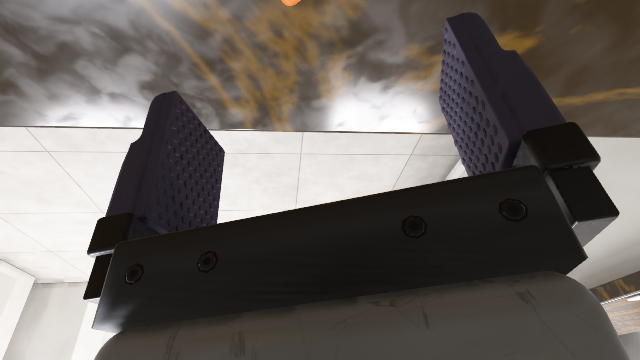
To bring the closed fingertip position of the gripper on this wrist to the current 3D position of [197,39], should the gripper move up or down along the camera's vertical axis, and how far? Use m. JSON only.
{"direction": "up", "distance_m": 0.066}

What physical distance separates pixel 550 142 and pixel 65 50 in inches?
11.45

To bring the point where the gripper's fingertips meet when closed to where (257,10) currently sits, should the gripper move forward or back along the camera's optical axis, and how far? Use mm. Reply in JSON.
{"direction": "forward", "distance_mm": 90}

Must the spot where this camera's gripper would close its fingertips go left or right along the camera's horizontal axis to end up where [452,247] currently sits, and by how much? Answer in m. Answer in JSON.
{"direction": "right", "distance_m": 0.026}

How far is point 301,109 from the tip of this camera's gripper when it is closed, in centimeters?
17.0

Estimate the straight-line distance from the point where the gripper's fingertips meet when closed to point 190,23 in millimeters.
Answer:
146

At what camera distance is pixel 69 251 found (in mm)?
2489

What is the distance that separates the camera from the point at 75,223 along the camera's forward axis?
2.142 meters

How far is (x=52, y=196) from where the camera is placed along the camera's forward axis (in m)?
1.867

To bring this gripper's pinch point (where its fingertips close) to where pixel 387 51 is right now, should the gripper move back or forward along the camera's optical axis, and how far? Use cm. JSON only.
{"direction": "forward", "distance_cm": 12.4}

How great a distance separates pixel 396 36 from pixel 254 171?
1.625m

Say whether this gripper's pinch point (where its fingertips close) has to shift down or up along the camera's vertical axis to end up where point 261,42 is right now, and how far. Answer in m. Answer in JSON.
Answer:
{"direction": "up", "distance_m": 0.067}

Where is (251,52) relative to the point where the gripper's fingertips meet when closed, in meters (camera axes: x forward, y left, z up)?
(0.116, 0.049, 0.062)

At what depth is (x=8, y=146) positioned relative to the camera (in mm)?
1508

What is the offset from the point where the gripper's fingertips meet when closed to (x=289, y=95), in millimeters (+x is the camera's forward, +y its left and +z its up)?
(152, 24, 39)

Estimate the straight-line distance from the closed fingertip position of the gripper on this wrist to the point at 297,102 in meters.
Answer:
0.165

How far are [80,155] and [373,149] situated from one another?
1.449 m

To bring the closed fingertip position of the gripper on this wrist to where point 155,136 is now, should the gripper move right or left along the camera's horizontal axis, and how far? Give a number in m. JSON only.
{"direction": "left", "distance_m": 0.052}

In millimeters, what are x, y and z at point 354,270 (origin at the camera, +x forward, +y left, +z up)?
(61, -6, -17)

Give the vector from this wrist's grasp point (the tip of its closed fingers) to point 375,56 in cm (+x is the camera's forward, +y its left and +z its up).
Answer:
(12.6, -4.5, 6.3)
